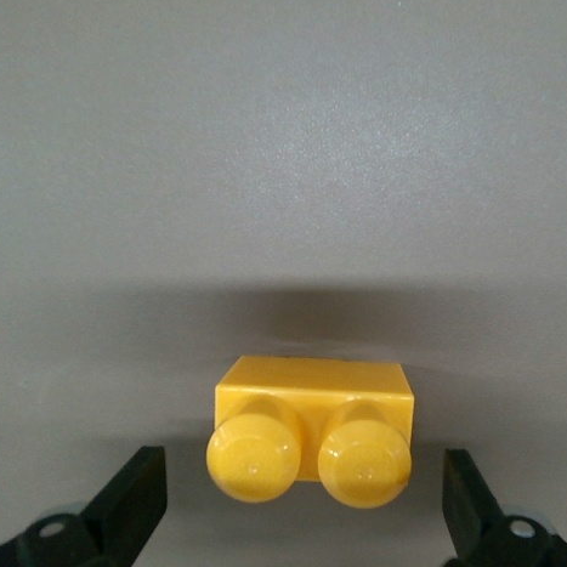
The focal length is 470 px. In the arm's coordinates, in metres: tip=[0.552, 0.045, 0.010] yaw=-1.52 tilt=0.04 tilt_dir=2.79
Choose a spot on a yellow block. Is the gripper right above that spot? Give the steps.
Yellow block: at (321, 420)
Spot straight below the gripper: (306, 458)
Gap right in the picture ≈ 0.006 m
Gap up in the picture ≈ 0.021 m
Picture right, in the arm's axes = (cos(yaw), sin(yaw)) = (cos(-1.52), sin(-1.52)) = (0.051, -0.999)
Picture up, in the arm's axes = (-sin(yaw), cos(yaw)) = (0.999, 0.051)
Move = gap right · picture right + gap up · picture up = 0.006 · (0.051, -0.999) + 0.021 · (0.999, 0.051) = (0.021, -0.005) m
Goal = tip + move = (0.552, 0.045) + (0.021, -0.005) = (0.573, 0.040) m
Distance to move = √(0.021² + (-0.005)²) = 0.022 m
Lined up (within 0.02 m)? 0.022 ≥ 0.02, so no
